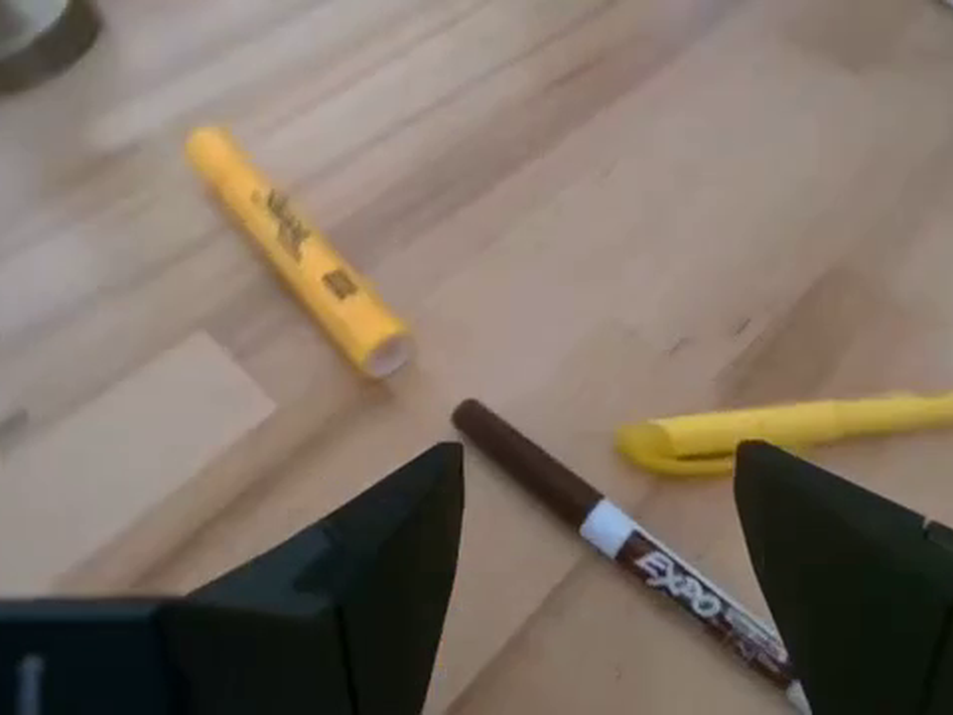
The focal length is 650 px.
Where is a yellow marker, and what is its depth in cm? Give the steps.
Location: (332, 288)
Endpoints: (276, 267), (316, 232)
Size in pixels = √((316 − 276)² + (267 − 232)²) = 53 px
Actual size ≈ 1.6 cm
Depth = focal length × actual size ÷ size in pixels = 650 × 1.6 ÷ 53 = 19.6 cm
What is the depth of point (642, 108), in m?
0.26
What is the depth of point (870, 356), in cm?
20.3
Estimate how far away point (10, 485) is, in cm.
17.1
